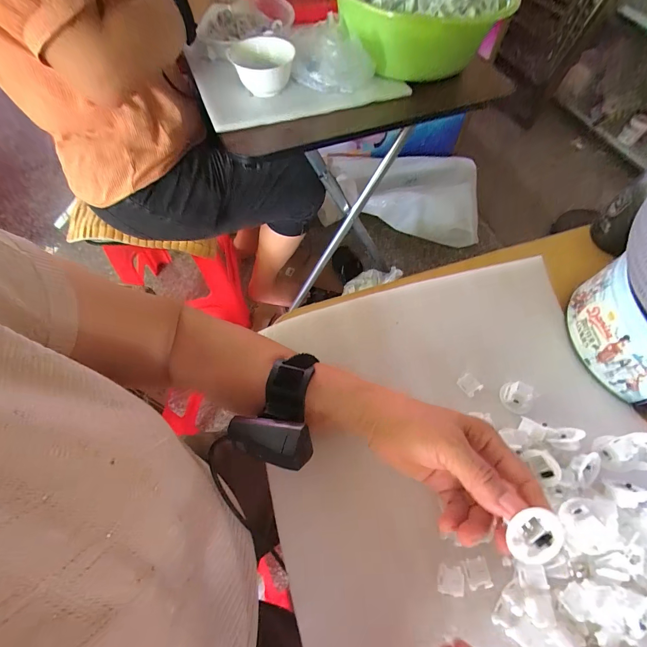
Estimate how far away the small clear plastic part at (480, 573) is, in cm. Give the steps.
Opposite edges: (476, 556), (485, 589)
Physical size ≈ 2.8 cm
Size in the image = √((485 − 476)² + (589 − 556)²) = 34 px
Focal length ≈ 320 px
Distance = focal length × physical size ÷ size in the image = 320 × 2.8 ÷ 34 = 26.4 cm
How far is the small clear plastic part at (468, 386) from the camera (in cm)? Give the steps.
Opposite edges: (461, 375), (478, 392)
Physical size ≈ 2.5 cm
Size in the image = √((478 − 461)² + (392 − 375)²) = 24 px
Distance = focal length × physical size ÷ size in the image = 320 × 2.5 ÷ 24 = 33.3 cm
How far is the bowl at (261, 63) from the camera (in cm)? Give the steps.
Opposite edges: (228, 55), (295, 55)
Physical size ≈ 12.1 cm
Size in the image = 295 − 228 = 67 px
Distance = focal length × physical size ÷ size in the image = 320 × 12.1 ÷ 67 = 57.8 cm
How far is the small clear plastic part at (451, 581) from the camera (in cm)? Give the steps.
Opposite edges: (453, 565), (453, 597)
Physical size ≈ 2.6 cm
Size in the image = 597 − 565 = 32 px
Distance = focal length × physical size ÷ size in the image = 320 × 2.6 ÷ 32 = 26.0 cm
